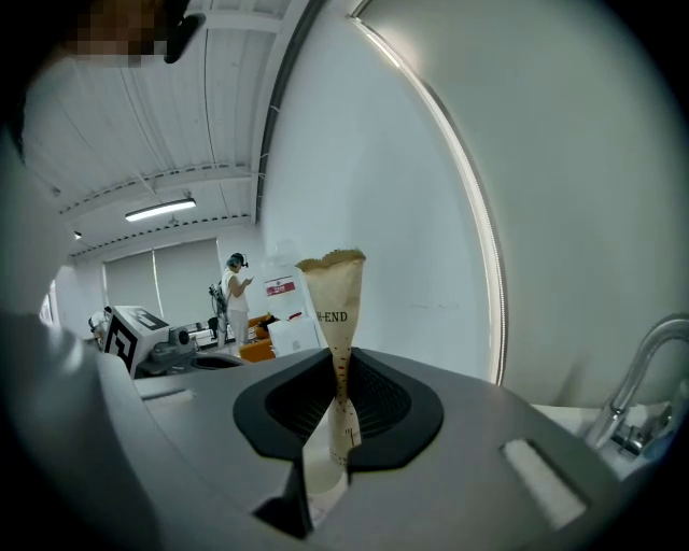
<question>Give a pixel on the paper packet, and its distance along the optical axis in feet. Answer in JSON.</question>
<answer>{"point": [333, 291], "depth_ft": 0.3}</answer>
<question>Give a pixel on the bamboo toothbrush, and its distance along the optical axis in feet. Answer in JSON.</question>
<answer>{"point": null, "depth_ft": null}</answer>
